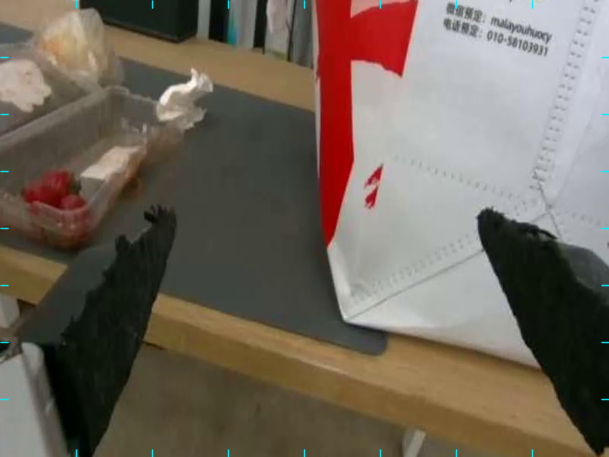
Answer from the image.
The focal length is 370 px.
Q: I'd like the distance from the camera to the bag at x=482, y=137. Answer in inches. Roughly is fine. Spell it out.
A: Nine inches.
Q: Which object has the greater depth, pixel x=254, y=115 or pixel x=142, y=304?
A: Pixel x=254, y=115.
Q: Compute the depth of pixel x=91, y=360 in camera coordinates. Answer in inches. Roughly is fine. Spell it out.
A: Three inches.
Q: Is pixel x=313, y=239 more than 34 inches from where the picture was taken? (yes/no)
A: No.
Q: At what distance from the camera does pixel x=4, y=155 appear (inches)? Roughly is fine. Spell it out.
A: Eleven inches.
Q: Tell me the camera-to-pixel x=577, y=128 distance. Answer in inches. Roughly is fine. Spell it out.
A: Eight inches.
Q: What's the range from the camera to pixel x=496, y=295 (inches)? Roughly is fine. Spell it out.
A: Ten inches.
